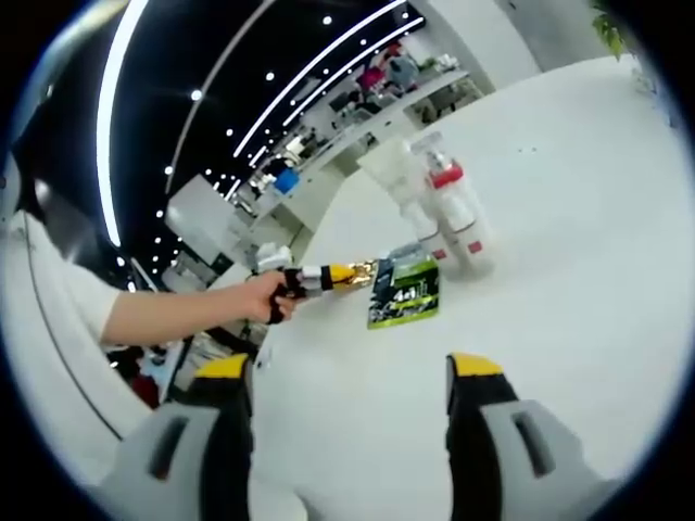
Given 4 inches, is pixel 420,418 nearer the camera than that? Yes or no?
No.
Of pixel 384,230 and pixel 323,63, which is a longer way from the camera? Reply in plain English.
It's pixel 323,63.
What depth would a depth sensor at the camera report for pixel 441,369 in inches? Reply in plain English.
Pixel 441,369 sits about 8.1 inches away.
From this vantage point, how far off is pixel 335,93 in inches? Reply in plain English.
170.6 inches or so.
Guess how far pixel 253,213 is from the lens. Report lengths in inches. Reply in plain English.
Looks like 150.5 inches.
